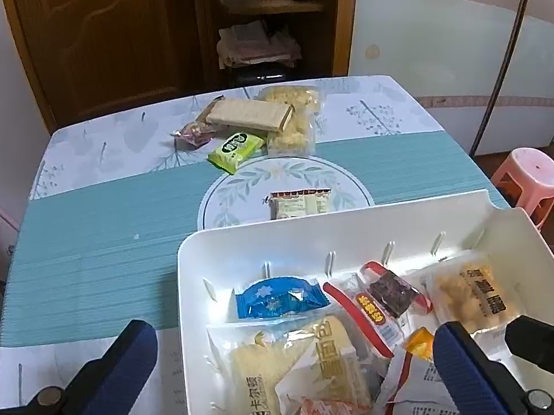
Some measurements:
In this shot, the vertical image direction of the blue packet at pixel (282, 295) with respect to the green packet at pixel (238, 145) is down.
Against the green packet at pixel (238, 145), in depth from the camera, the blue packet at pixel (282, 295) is closer.
